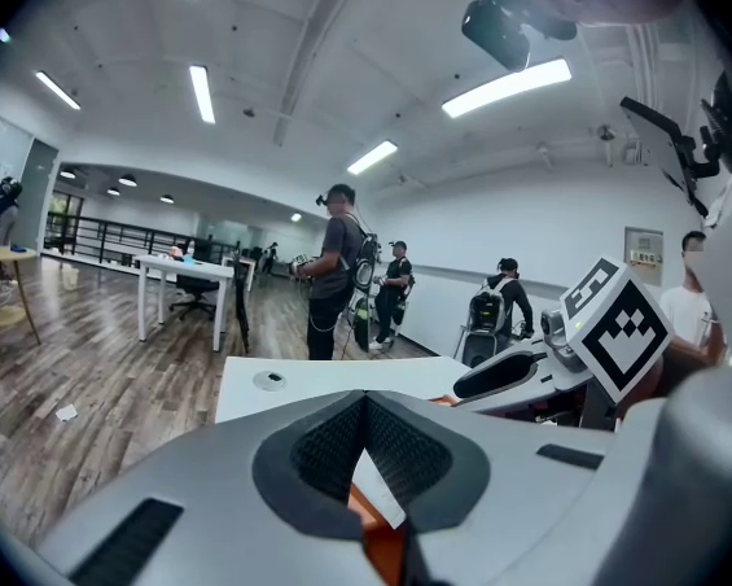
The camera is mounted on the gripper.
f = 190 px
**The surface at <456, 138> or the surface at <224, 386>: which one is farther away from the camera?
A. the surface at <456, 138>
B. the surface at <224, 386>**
A.

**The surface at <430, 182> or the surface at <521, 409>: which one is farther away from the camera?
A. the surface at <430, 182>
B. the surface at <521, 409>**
A.

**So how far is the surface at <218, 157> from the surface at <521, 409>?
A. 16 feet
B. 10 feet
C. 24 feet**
A.

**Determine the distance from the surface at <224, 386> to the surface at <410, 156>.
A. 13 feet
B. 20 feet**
A.

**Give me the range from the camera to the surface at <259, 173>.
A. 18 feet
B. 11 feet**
B.

